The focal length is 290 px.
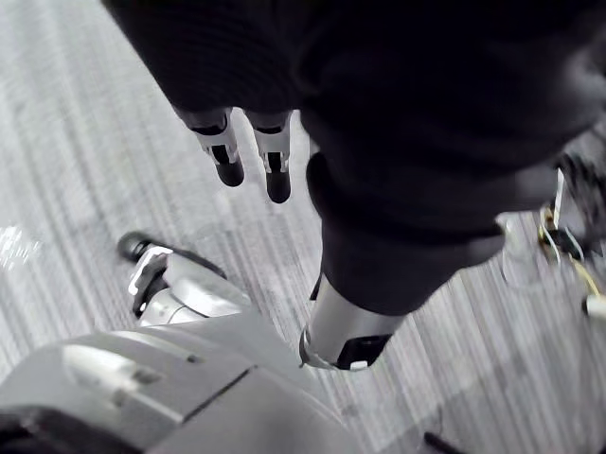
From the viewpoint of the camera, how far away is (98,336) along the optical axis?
6.30 inches

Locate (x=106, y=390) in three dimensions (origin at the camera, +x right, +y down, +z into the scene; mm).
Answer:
(-93, 70, 130)

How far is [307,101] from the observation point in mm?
65

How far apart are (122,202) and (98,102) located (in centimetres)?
17.6

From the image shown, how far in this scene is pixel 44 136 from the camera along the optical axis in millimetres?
472

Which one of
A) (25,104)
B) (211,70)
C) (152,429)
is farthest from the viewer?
(25,104)

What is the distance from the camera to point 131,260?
50.8 cm

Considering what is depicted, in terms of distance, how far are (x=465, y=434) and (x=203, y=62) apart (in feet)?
3.238

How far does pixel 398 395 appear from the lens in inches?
27.61

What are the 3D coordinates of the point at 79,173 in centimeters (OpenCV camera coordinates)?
(-39.4, -10.9, 48.9)

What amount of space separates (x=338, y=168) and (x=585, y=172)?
114.7 cm

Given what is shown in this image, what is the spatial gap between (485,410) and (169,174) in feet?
3.184

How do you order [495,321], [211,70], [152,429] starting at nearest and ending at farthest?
[211,70] → [152,429] → [495,321]

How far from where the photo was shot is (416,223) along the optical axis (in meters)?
0.075

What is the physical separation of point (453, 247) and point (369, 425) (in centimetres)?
75.1

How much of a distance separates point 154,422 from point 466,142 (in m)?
0.157

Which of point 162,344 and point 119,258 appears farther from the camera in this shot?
point 119,258

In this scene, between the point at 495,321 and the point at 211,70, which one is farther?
the point at 495,321

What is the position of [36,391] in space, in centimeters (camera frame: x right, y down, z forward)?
(-13.1, 7.3, 13.5)

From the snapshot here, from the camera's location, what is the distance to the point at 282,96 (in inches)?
3.59

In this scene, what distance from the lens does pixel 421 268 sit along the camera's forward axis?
0.081 m

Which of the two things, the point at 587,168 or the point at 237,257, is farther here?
the point at 587,168

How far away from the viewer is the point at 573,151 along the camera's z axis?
83.8 cm
